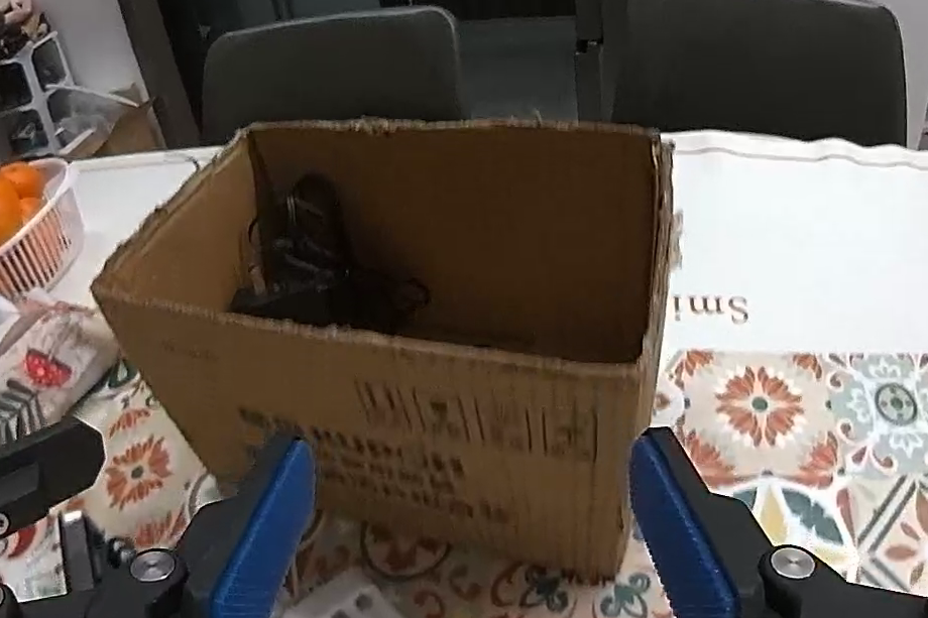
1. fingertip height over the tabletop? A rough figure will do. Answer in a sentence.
I'd estimate 17 centimetres.
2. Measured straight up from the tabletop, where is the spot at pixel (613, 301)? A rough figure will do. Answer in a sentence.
Its height is 5 centimetres.
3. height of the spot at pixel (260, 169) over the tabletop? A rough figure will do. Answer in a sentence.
It's 13 centimetres up.
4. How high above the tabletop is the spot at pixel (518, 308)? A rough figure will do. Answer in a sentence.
Its height is 4 centimetres.
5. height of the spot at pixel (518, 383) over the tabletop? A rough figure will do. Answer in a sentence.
It's 14 centimetres up.
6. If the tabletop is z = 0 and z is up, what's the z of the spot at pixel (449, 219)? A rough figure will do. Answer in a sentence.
Its height is 10 centimetres.
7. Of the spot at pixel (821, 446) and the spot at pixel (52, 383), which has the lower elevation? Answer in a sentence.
The spot at pixel (821, 446) is lower.
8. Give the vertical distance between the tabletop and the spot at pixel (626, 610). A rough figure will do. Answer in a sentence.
Its height is 0 centimetres.
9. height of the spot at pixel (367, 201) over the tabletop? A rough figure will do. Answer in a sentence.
Its height is 11 centimetres.
